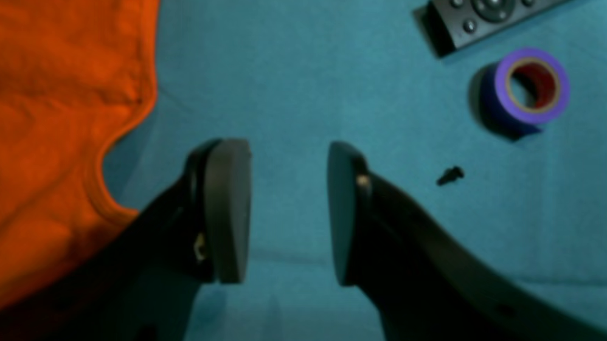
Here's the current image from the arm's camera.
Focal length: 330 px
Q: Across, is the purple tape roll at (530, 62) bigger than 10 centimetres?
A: no
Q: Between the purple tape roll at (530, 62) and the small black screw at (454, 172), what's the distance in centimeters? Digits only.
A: 8.7
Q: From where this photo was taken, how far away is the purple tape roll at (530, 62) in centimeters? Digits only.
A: 21.7
